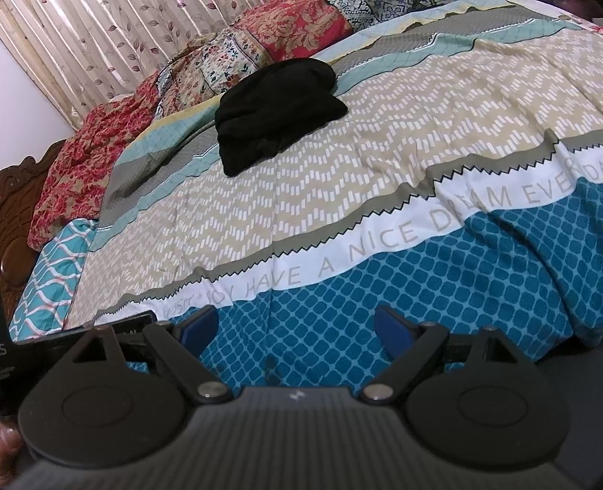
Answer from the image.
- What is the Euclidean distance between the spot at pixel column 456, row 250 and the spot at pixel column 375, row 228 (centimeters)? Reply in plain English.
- Somewhere around 6.8 cm.
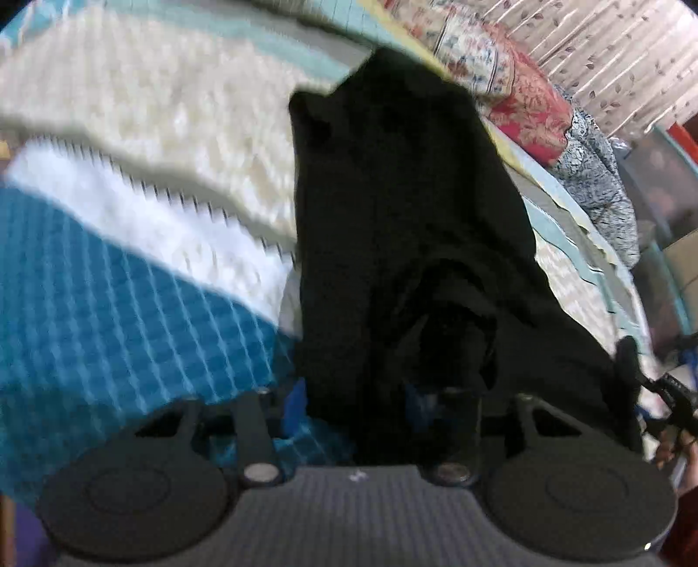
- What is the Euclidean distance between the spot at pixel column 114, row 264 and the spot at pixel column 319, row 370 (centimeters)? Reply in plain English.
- Somewhere around 11.0 cm.
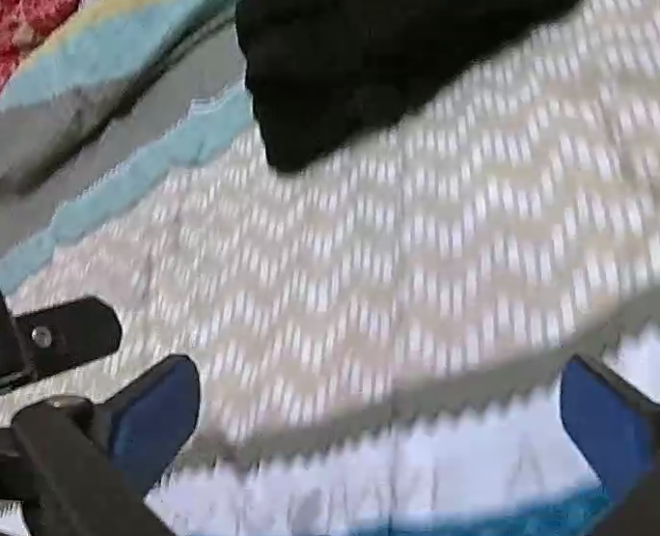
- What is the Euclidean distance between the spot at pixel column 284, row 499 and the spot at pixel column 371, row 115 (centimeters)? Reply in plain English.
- Somewhere around 21.6 cm.
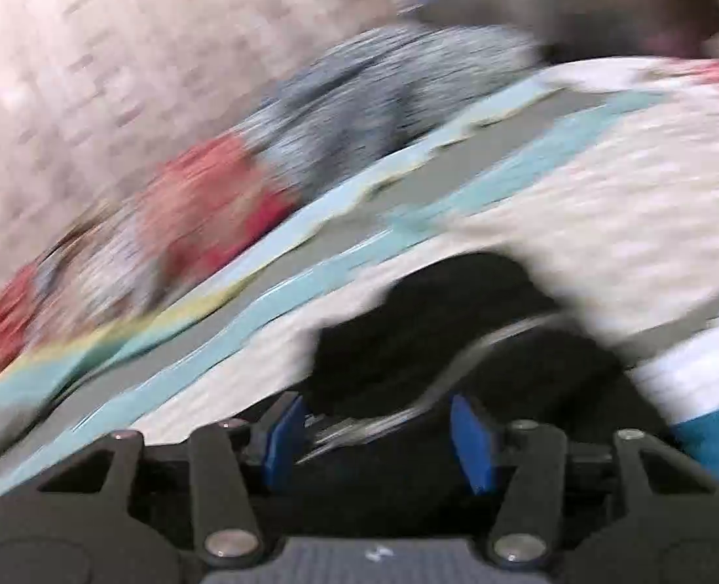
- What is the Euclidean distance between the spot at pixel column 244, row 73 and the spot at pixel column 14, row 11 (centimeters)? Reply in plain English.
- Somewhere around 80.3 cm.
